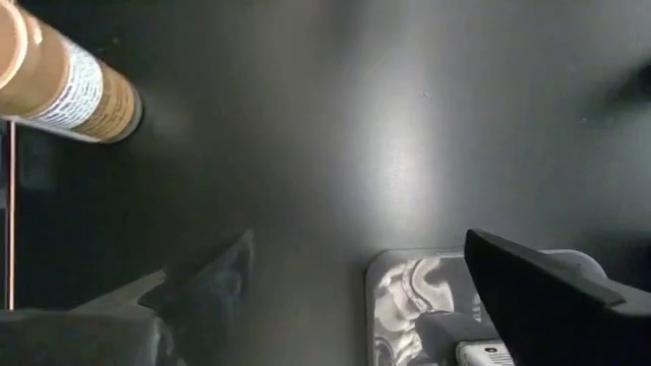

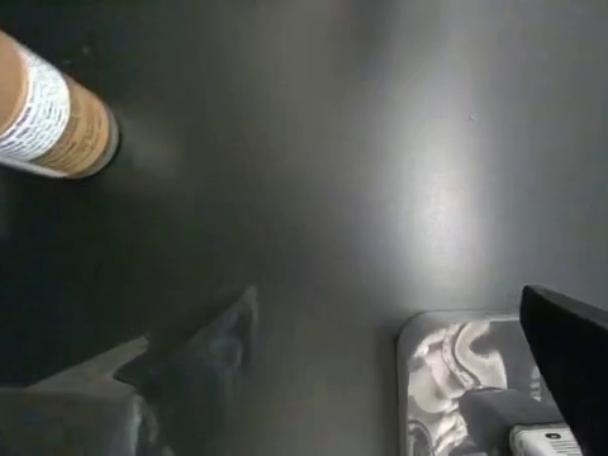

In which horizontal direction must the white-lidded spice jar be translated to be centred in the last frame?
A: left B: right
B
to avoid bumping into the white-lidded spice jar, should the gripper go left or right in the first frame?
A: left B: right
B
